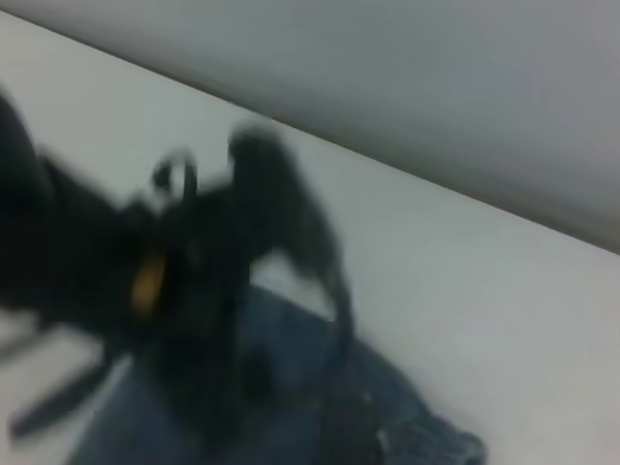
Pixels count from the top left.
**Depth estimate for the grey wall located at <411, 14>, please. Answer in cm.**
62.2

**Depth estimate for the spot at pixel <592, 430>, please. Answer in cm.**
60.3

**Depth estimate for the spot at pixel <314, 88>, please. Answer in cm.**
75.8

